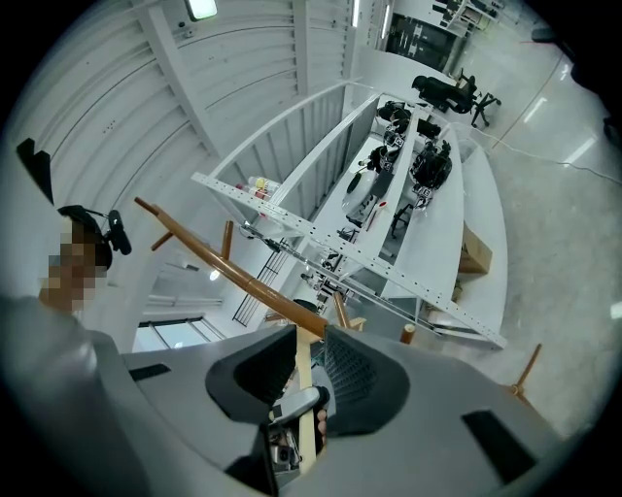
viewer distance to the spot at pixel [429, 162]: 94 cm
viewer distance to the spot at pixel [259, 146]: 83 cm
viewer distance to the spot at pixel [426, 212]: 97 cm
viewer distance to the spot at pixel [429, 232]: 82 cm
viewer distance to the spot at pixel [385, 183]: 70 cm
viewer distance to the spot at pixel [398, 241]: 237 cm
